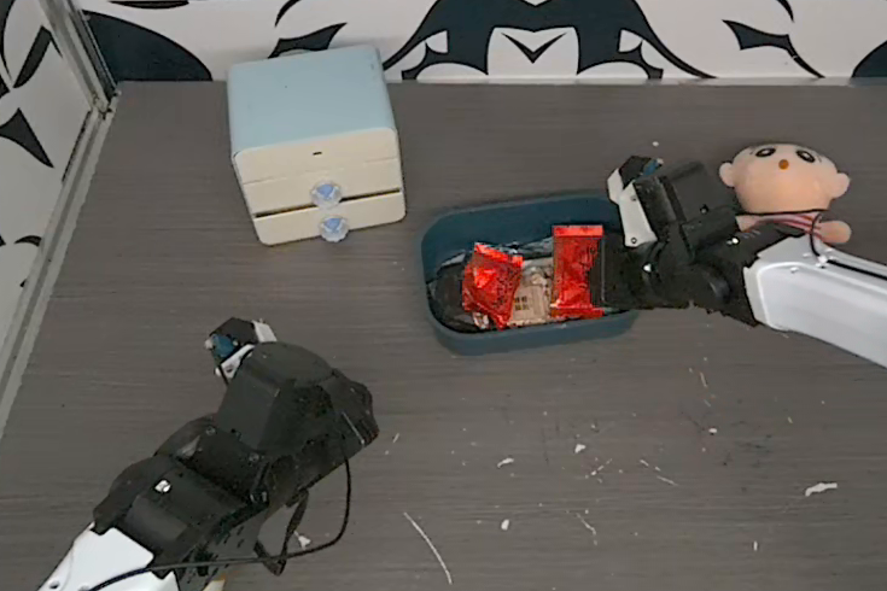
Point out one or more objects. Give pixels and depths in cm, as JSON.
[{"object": "small blue cream drawer cabinet", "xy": [313, 141], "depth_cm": 96.7}]
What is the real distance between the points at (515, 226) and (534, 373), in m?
0.161
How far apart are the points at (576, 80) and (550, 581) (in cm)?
66.7
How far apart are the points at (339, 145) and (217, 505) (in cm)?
46.9
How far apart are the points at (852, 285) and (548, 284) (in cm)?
40.9
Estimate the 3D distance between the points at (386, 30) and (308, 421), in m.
0.673
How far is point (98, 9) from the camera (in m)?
1.163
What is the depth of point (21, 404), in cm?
94.7
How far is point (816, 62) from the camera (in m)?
1.252
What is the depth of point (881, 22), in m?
1.194
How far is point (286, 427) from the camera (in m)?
0.619
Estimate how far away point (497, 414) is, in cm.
93.7
